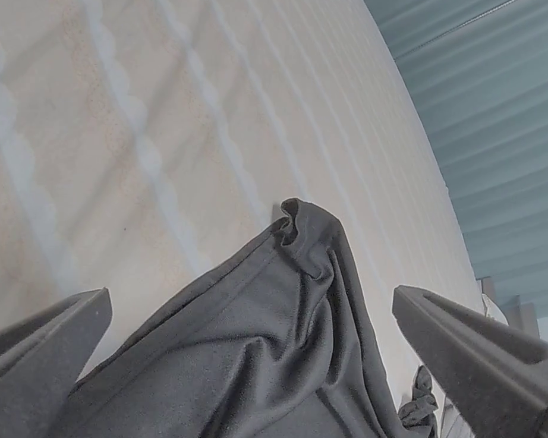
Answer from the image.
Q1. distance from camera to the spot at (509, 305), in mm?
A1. 1600mm, roughly.

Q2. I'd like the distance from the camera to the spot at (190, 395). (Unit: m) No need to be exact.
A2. Close to 0.17m.

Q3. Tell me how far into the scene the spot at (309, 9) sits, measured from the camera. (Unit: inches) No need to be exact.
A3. That's 19in.

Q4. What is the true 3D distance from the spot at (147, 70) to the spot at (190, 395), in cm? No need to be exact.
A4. That's roughly 21cm.

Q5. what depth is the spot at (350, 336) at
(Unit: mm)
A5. It's about 273mm away.

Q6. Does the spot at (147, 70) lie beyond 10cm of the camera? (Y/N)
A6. Y

